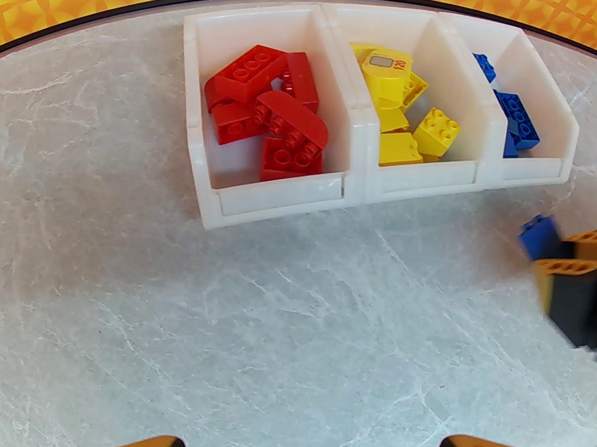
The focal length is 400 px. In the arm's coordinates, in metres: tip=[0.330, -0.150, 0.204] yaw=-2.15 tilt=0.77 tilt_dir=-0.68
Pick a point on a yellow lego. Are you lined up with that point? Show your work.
Yellow lego: at (396, 145)
Where the gripper would land, going straight down: (255, 395)
Gap right in the picture ≈ 0.109 m
Gap up in the picture ≈ 0.195 m
Picture right, in the arm's axes = (cos(yaw), sin(yaw)) = (cos(-2.15), sin(-2.15)) = (-0.547, -0.837)
Picture up, in the arm's axes = (-sin(yaw), cos(yaw)) = (0.837, -0.547)
Move = gap right · picture right + gap up · picture up = 0.109 · (-0.547, -0.837) + 0.195 · (0.837, -0.547) = (0.104, -0.198) m
New position = tip + move = (0.330, -0.150) + (0.104, -0.198) = (0.434, -0.348) m
Length of the move = √(0.104² + (-0.198)²) = 0.224 m
Lined up (within 0.02 m)? 0.224 ≥ 0.02, so no
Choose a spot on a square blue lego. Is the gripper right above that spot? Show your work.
Square blue lego: at (527, 137)
Where the gripper would land, going straight down: (255, 395)
Gap right in the picture ≈ 0.278 m
Gap up in the picture ≈ 0.242 m
Picture right, in the arm's axes = (cos(yaw), sin(yaw)) = (cos(-2.15), sin(-2.15)) = (-0.547, -0.837)
Picture up, in the arm's axes = (-sin(yaw), cos(yaw)) = (0.837, -0.547)
Move = gap right · picture right + gap up · picture up = 0.278 · (-0.547, -0.837) + 0.242 · (0.837, -0.547) = (0.050, -0.365) m
New position = tip + move = (0.330, -0.150) + (0.050, -0.365) = (0.380, -0.515) m
Length of the move = √(0.050² + (-0.365)²) = 0.368 m
Lined up (within 0.02 m)? 0.368 ≥ 0.02, so no
